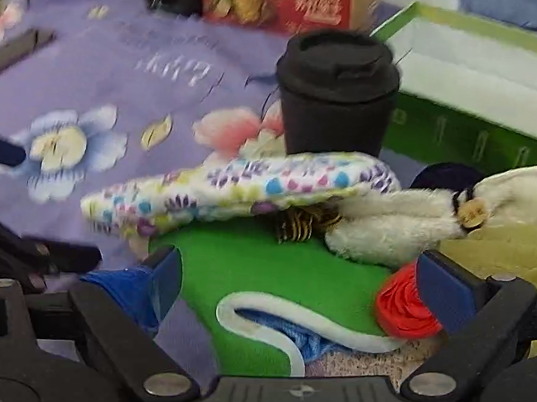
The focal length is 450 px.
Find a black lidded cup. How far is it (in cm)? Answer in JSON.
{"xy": [336, 100], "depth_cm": 27.7}
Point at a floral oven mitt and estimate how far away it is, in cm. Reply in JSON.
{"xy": [242, 191], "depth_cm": 20.6}
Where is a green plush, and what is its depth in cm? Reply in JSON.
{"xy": [266, 281], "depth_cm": 20.6}
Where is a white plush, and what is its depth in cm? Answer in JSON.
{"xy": [515, 209], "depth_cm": 22.4}
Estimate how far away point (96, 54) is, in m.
0.558
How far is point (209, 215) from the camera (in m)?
0.214
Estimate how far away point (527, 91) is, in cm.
48.7
